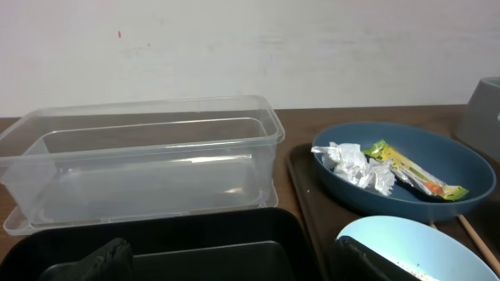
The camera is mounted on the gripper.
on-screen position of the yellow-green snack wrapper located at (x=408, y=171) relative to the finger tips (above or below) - Above.
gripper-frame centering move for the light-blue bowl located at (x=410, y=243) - 0.171 metres to the right / 0.117 metres down.
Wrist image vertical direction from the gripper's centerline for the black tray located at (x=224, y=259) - Down.
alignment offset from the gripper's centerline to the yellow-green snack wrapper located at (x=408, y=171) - 0.235 metres to the right / 0.108 metres down.
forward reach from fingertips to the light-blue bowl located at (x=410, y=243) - 0.125 metres.
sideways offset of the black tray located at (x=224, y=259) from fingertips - 0.005 metres to the left.
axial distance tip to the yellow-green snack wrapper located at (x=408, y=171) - 0.244 metres.
